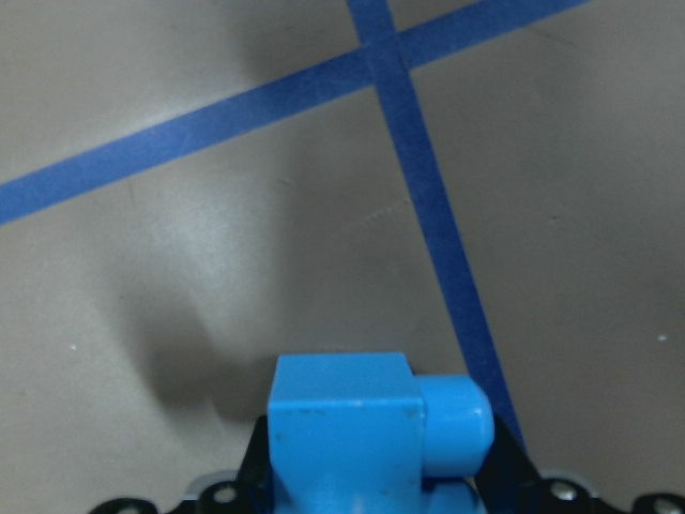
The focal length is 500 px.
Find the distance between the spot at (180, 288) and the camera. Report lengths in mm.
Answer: approximately 143 mm
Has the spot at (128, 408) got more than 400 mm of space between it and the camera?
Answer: no
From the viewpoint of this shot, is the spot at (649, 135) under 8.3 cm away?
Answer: no
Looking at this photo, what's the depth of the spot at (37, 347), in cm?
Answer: approximately 14.5 cm
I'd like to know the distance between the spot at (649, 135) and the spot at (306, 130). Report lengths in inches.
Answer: approximately 3.8 in
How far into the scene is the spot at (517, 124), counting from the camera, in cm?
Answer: approximately 13.9 cm
